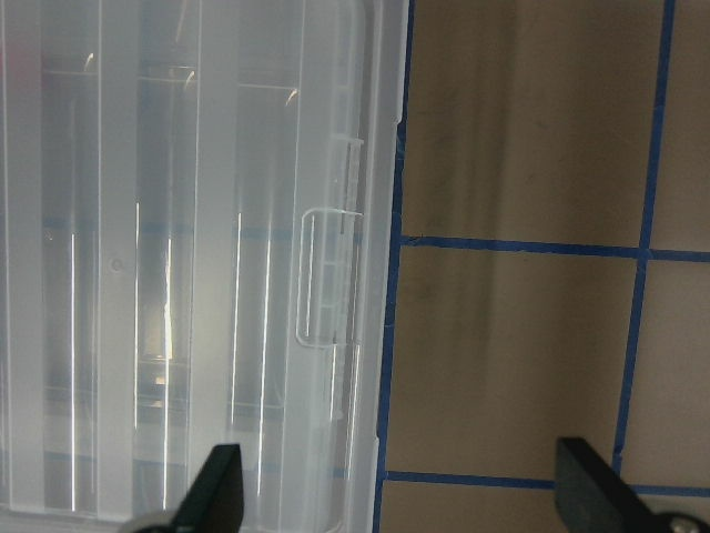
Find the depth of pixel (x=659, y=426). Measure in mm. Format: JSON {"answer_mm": 509}
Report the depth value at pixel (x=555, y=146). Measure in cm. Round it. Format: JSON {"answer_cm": 48}
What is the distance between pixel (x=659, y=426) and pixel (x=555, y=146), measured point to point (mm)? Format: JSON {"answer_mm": 296}
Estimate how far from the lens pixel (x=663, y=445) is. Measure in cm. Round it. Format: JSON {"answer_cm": 51}
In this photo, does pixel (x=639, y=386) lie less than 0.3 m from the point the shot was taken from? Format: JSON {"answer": false}
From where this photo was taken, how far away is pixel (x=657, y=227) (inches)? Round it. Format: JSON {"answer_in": 19}
